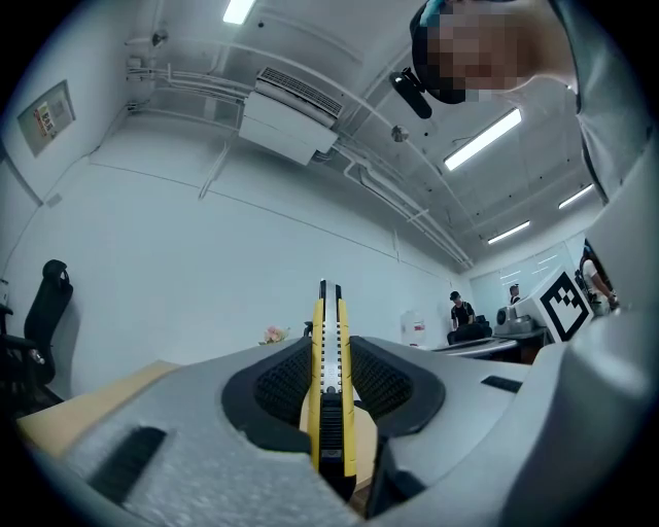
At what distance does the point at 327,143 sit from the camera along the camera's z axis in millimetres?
1428

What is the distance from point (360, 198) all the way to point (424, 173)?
149.8 centimetres

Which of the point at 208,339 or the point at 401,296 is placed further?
the point at 401,296

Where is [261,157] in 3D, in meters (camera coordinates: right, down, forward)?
(-0.833, -1.262, 1.603)

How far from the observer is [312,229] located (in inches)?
64.23

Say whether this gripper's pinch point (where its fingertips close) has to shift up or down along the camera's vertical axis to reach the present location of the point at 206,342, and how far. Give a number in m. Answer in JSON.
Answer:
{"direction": "down", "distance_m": 0.486}

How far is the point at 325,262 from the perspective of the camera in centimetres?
157.5

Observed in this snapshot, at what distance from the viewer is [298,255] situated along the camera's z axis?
4.683 feet

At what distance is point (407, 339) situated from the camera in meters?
1.699

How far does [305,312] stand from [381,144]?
2622 mm

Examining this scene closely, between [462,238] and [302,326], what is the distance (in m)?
5.179

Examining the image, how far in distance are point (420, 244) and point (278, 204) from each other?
2.951 m

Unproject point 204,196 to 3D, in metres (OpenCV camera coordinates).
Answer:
(-1.103, -0.577, 1.097)

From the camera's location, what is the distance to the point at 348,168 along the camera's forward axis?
1626 millimetres

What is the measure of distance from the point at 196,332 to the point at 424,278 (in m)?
3.281

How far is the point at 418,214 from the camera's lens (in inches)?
84.33

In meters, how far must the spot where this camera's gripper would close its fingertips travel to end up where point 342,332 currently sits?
0.006

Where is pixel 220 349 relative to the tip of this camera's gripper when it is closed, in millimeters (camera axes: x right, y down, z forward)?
(-739, 542, 731)

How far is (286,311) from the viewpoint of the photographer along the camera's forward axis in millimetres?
1193

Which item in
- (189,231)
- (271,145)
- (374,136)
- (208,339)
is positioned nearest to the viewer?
(208,339)

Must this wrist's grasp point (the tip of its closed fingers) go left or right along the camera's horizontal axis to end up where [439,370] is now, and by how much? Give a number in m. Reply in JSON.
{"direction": "right", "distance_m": 0.042}

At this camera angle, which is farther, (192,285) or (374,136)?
(374,136)

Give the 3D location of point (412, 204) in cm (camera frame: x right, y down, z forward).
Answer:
(121.6, -83.9, 205.4)

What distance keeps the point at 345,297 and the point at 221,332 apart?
3.693 feet

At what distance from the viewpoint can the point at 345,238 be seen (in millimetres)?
1858

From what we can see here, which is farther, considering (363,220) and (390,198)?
(363,220)

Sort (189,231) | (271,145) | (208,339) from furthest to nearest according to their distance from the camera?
(271,145), (189,231), (208,339)
